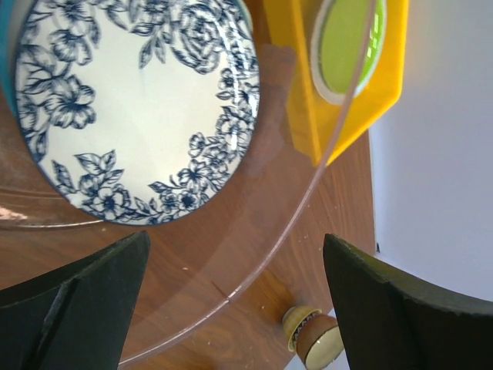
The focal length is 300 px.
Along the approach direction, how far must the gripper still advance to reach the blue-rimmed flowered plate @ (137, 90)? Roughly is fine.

14 centimeters from the fingertips.

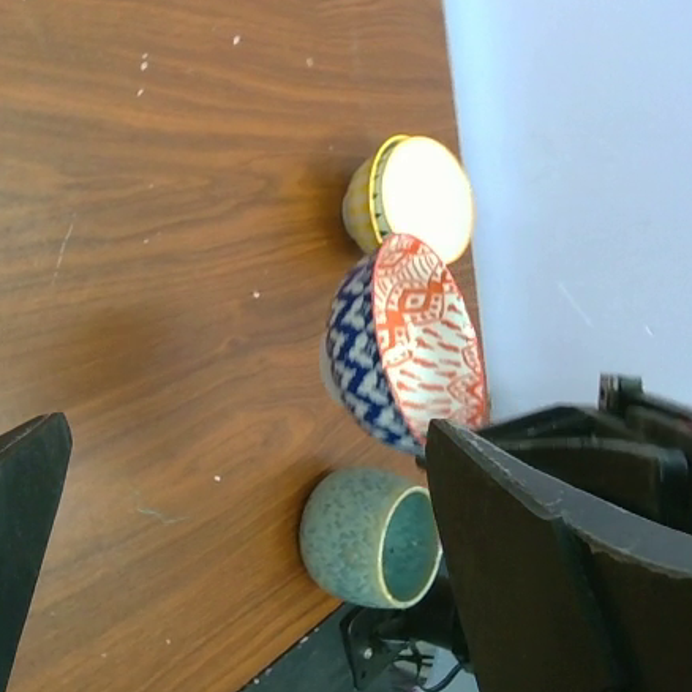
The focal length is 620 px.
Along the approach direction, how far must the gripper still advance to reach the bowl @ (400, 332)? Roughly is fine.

16 centimeters from the fingertips.

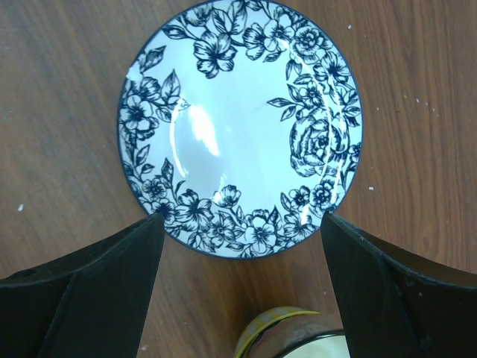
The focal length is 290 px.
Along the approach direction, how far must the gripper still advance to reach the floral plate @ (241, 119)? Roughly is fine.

13 centimeters from the fingertips.

